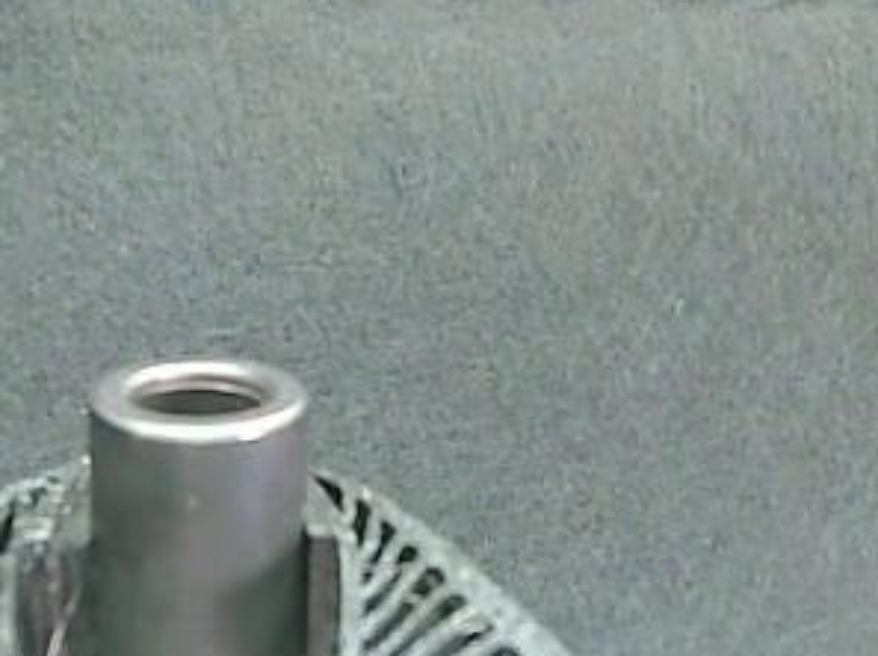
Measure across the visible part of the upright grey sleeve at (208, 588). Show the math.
Actual span ≈ 2.0 cm
Endpoints: (81, 588), (305, 588)
Span in pixels = 305 - 81 = 224 px
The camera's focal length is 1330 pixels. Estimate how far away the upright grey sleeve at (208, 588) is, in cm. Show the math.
Distance from the camera = focal length * actual span / span in pixels = 1330 * 2.0 / 224 = 11.9 cm
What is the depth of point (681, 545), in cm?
25.1
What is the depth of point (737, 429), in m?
0.267
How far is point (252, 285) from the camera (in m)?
0.231
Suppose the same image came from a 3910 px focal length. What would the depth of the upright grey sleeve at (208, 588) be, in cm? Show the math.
Distance from the camera = focal length * actual span / span in pixels = 3910 * 2.0 / 224 = 34.9 cm
